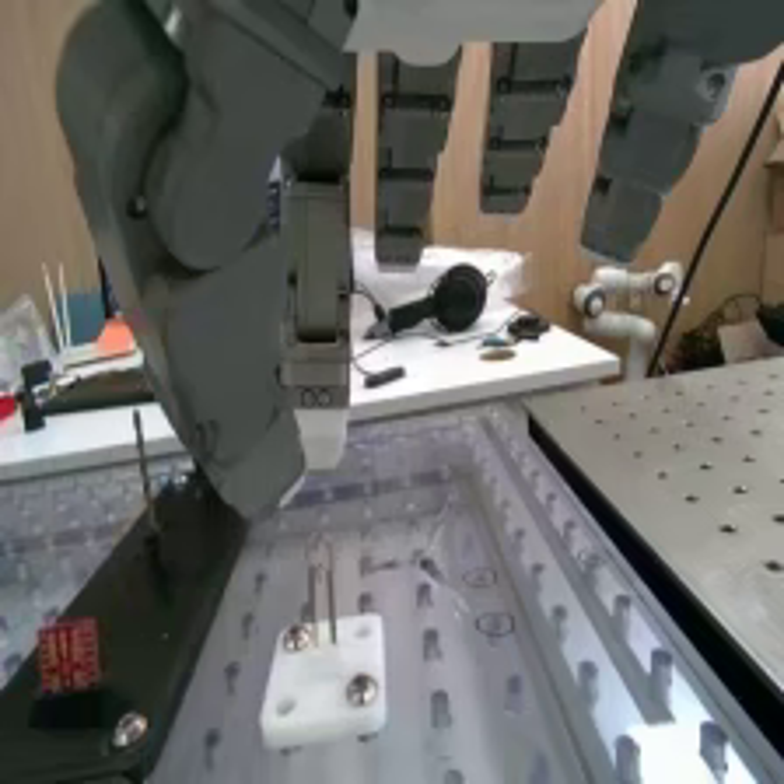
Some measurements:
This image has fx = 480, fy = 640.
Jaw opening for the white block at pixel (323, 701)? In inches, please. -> 1.5 inches
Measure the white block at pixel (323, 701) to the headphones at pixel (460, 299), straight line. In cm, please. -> 83.7 centimetres
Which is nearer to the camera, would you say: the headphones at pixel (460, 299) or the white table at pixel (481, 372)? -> The white table
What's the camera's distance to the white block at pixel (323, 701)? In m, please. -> 0.152 metres
